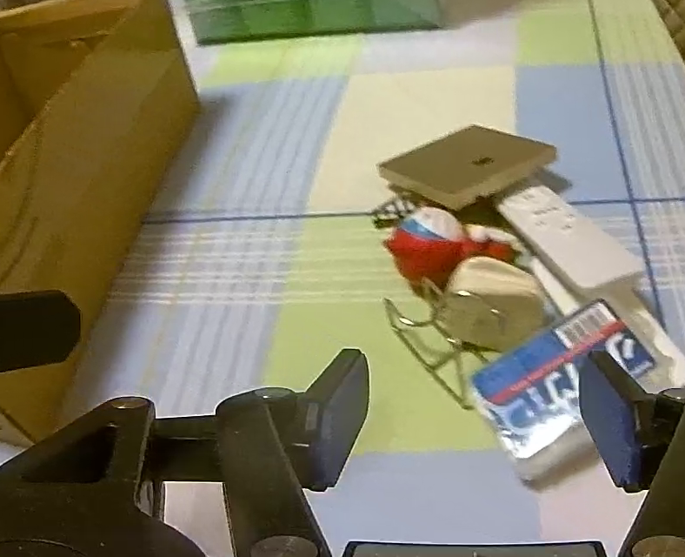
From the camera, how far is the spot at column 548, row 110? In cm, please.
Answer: 47 cm.
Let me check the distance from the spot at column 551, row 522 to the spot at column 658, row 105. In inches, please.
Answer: 14 in.
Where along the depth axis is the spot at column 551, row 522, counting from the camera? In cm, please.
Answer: 28 cm.
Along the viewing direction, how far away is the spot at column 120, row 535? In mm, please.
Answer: 64 mm.
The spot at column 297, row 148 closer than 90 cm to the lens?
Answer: Yep.
